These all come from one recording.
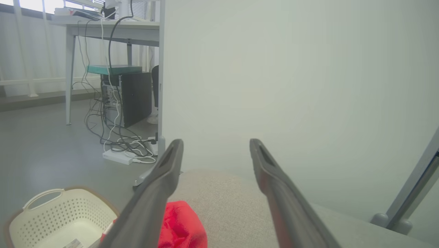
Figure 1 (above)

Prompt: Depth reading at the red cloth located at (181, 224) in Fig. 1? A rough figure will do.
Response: ~18cm

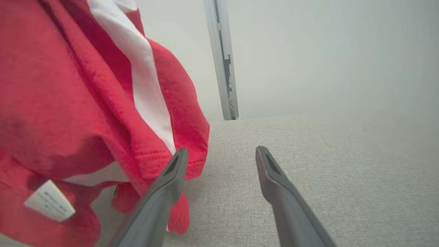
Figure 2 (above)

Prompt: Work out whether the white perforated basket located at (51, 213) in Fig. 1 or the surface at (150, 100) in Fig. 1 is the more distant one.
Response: the surface at (150, 100) in Fig. 1

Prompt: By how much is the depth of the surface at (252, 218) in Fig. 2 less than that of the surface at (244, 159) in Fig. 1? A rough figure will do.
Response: 51cm

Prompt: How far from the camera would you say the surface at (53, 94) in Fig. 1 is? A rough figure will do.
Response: ~191cm

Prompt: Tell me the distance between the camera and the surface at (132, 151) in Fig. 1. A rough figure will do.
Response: ~111cm

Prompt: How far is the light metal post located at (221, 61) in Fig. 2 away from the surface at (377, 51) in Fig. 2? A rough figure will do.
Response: ~54cm

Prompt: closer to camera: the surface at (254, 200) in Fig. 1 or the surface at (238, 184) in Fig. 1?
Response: the surface at (254, 200) in Fig. 1

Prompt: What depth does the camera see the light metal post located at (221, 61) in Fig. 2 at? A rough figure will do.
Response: ~64cm

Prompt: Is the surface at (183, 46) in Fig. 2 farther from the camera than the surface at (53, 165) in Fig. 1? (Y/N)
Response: N

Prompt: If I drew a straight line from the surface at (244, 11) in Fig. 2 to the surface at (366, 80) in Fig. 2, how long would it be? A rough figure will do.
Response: ~50cm

